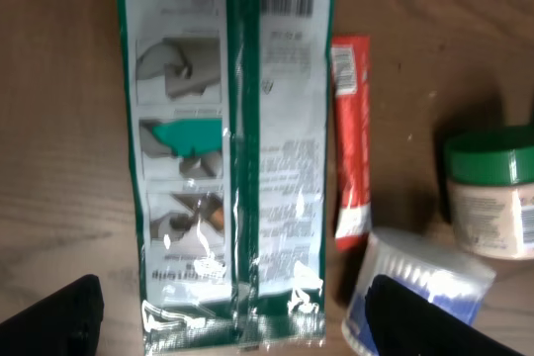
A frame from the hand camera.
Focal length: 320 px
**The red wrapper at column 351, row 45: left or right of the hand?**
right

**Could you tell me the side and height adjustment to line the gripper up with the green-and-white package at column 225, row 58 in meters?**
0.004 left, then 0.052 up

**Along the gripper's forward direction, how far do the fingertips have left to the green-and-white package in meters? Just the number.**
0.136

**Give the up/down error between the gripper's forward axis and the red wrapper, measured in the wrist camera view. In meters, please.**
0.057 up

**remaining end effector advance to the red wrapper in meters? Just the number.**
0.171

